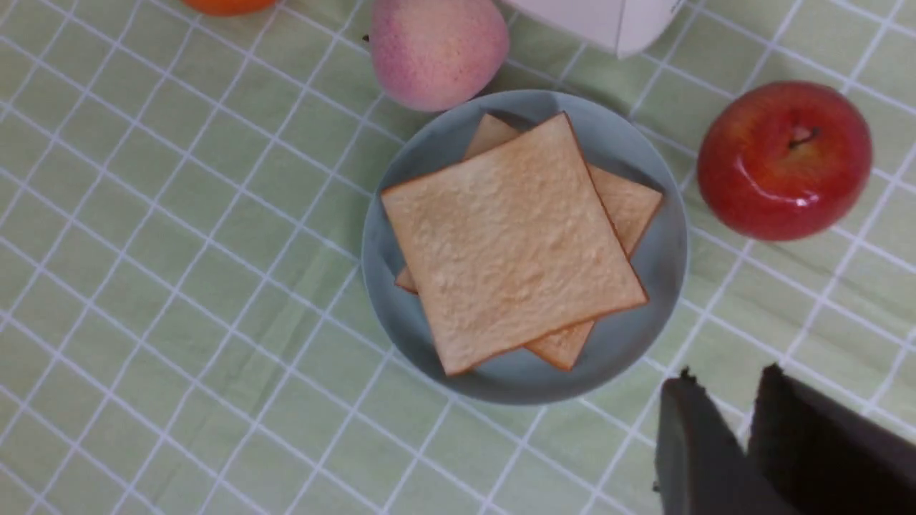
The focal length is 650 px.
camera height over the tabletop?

38.4 cm.

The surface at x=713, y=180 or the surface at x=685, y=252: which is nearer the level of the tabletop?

The surface at x=685, y=252.

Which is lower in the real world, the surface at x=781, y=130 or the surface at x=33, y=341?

The surface at x=33, y=341.

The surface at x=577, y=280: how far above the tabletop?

3.6 cm.

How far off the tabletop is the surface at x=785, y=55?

0.0 cm.

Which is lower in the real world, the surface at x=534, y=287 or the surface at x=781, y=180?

The surface at x=534, y=287.

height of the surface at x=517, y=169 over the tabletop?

3.8 cm.

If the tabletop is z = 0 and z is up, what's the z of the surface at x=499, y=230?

3.7 cm.

